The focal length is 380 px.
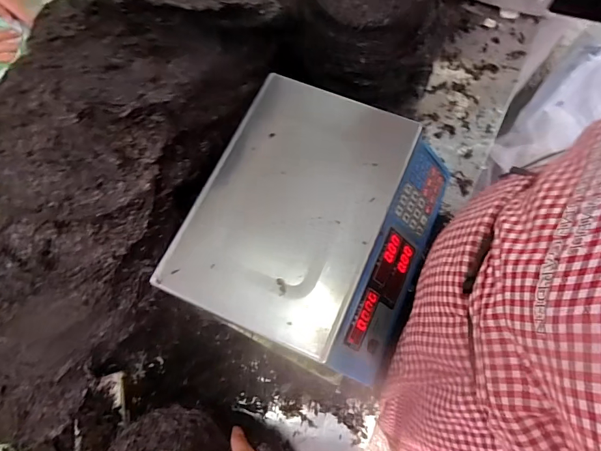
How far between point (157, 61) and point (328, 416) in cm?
52.6

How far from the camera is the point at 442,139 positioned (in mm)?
728

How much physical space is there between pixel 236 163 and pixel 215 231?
0.096 meters

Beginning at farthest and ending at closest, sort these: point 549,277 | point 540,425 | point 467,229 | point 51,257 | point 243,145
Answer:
point 243,145, point 51,257, point 467,229, point 540,425, point 549,277

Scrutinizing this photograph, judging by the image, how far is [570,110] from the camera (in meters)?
1.170

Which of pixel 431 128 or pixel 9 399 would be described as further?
pixel 431 128

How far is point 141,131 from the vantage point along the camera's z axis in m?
0.423

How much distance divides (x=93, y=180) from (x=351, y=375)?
36.8 centimetres

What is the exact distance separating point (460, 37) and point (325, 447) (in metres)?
0.823

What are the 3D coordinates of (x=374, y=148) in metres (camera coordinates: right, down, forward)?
(0.099, -0.104, 0.509)

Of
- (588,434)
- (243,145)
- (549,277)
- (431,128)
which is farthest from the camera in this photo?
(431,128)

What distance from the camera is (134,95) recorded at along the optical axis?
40.5 centimetres

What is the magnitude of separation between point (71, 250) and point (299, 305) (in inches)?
10.69

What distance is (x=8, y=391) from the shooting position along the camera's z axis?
537 mm

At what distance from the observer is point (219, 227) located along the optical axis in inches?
18.69

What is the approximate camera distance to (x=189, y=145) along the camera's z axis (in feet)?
1.729

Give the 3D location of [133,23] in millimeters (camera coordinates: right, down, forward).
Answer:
(-188, -227, 433)

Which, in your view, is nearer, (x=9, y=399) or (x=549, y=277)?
(x=549, y=277)

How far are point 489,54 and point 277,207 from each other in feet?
2.034

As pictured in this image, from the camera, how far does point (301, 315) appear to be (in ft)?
1.422

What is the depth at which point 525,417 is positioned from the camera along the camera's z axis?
246mm

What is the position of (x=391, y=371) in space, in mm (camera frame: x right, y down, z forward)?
(113, 180, 469)

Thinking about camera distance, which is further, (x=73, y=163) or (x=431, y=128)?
(x=431, y=128)
